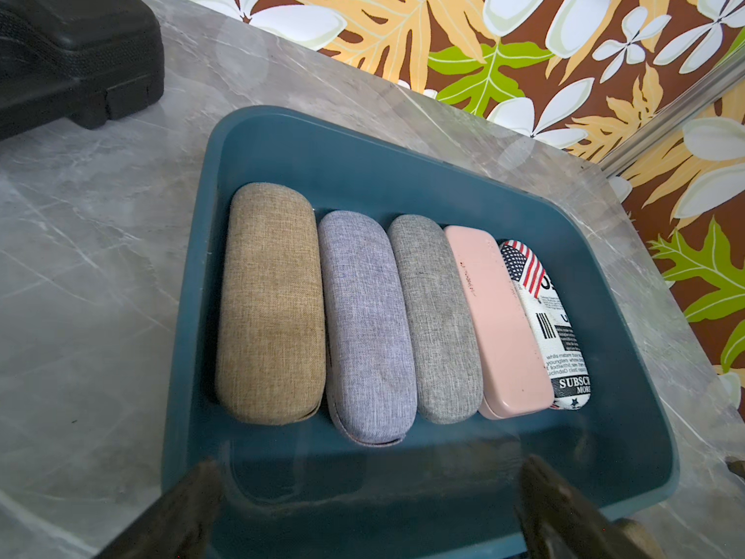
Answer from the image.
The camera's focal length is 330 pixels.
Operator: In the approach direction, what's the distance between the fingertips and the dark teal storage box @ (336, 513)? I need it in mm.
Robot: 53 mm more.
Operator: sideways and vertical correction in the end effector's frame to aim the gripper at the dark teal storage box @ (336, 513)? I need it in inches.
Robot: The gripper should go 0.7 in to the left and 4.2 in down.
